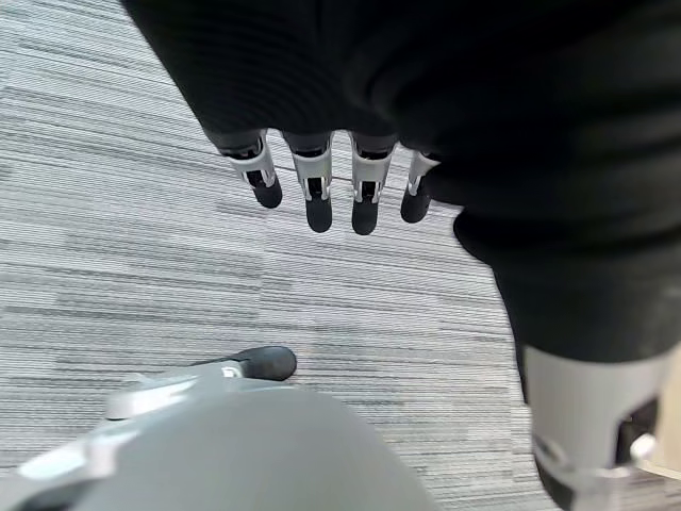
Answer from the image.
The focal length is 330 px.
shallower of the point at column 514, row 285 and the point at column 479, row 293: The point at column 514, row 285
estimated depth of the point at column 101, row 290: 51 cm
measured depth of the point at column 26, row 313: 48 cm
